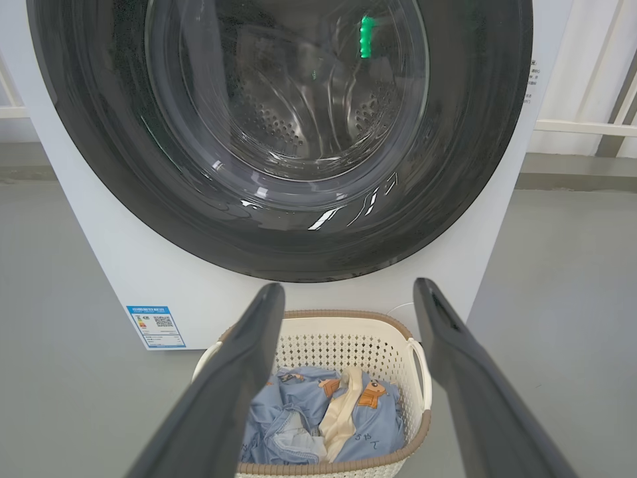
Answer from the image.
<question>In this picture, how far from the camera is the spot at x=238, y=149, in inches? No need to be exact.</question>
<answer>The spot at x=238, y=149 sits about 17 inches away.</answer>
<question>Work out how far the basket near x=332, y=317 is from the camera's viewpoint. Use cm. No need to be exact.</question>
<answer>52 centimeters from the camera.</answer>
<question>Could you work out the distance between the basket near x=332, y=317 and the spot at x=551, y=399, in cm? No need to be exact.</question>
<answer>Looks like 39 centimeters.</answer>
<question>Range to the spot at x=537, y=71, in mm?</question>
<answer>Depth: 326 millimeters.</answer>
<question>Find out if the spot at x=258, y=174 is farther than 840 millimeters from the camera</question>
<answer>No.</answer>
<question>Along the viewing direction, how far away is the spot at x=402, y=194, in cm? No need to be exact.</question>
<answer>I'd say 39 centimeters.</answer>
